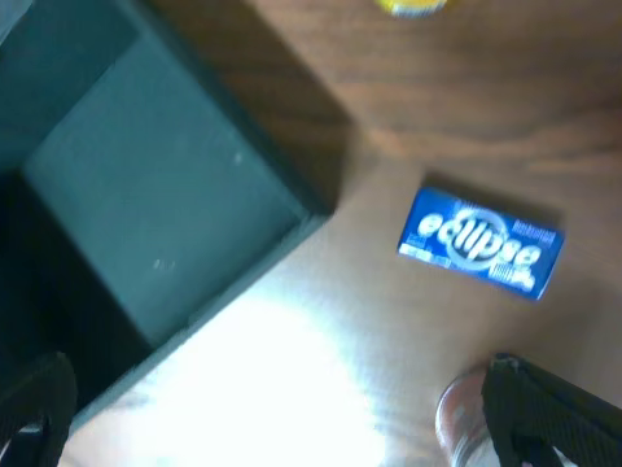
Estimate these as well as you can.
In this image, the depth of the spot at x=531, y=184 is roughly 0.247 meters.
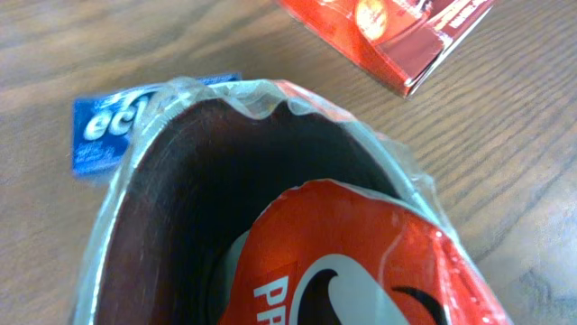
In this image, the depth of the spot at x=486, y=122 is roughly 0.169 meters.
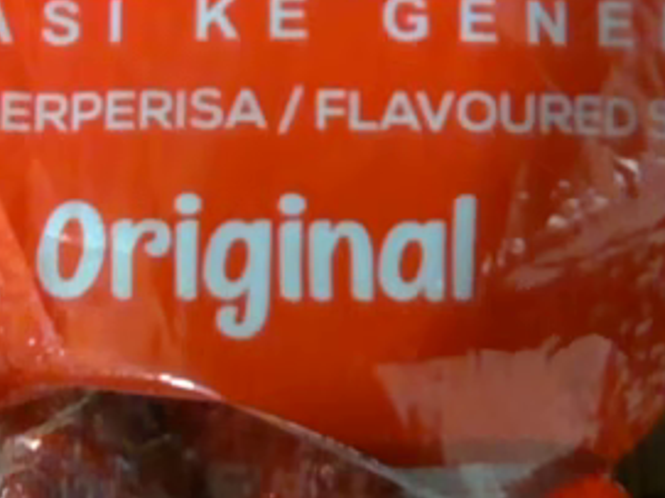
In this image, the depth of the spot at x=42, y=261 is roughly 0.059 meters.
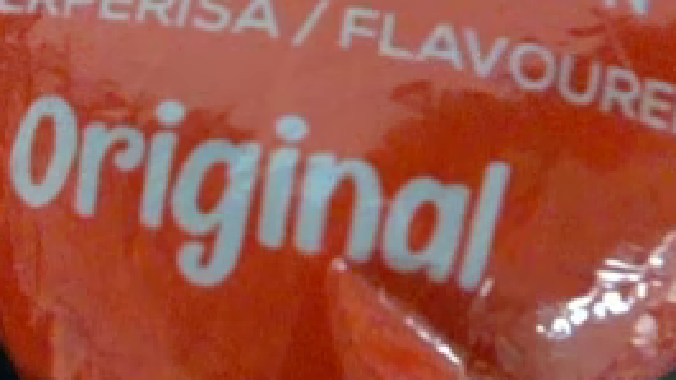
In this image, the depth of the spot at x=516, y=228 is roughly 0.064 meters.
